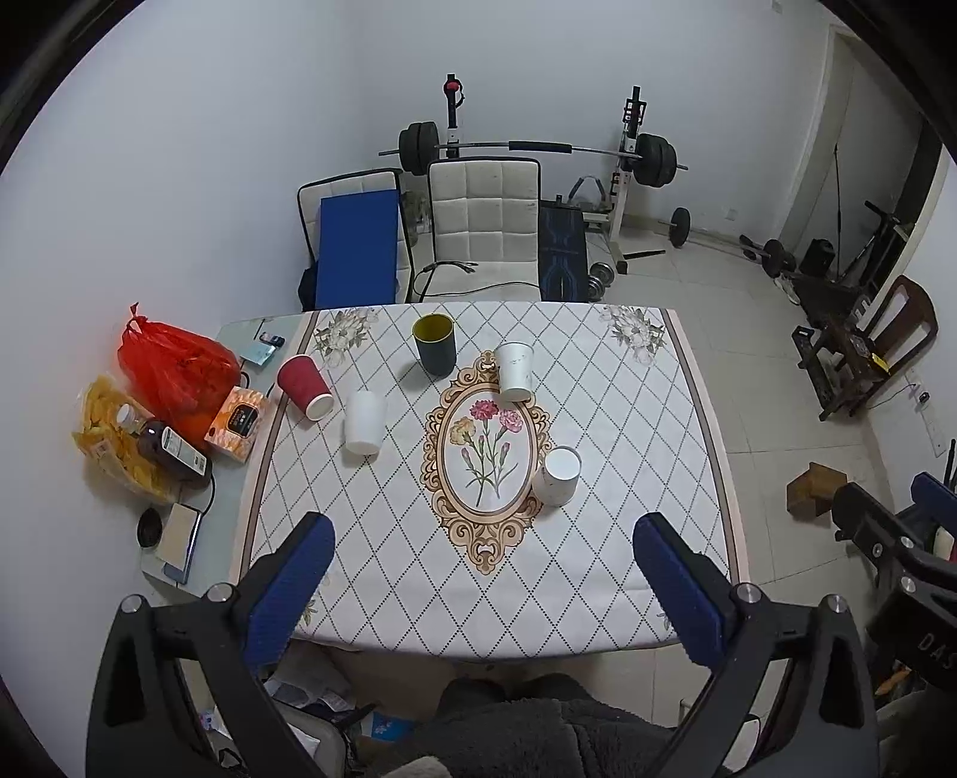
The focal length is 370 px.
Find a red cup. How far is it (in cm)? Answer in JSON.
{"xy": [304, 386], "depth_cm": 62.1}
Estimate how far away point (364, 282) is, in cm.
119.4
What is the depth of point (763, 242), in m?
2.188
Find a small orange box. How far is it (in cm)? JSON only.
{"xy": [238, 416], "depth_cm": 60.7}
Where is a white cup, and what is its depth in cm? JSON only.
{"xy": [516, 371], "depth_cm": 63.1}
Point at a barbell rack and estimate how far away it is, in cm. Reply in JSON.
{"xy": [539, 146], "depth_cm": 161.2}
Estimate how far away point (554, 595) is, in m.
0.481
